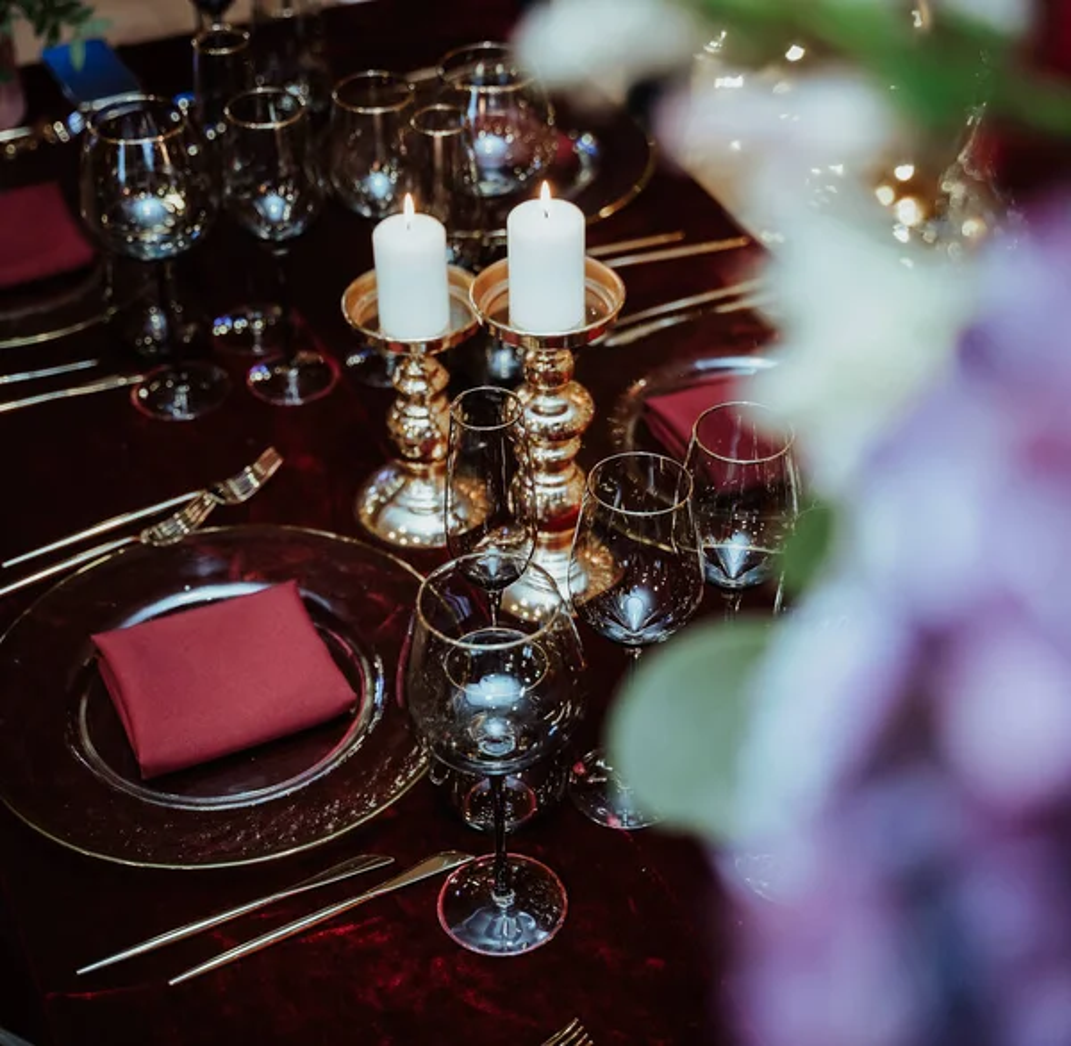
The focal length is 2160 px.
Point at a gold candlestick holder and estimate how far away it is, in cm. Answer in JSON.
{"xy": [554, 406], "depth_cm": 138.2}
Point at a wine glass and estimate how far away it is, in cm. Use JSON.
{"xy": [495, 736], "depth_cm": 111.4}
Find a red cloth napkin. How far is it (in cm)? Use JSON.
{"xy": [220, 679], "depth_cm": 128.9}
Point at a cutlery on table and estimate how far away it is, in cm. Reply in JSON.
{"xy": [247, 907], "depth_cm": 117.4}
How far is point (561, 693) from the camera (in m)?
1.118
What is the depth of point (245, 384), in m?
1.605
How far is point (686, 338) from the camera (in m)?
1.600
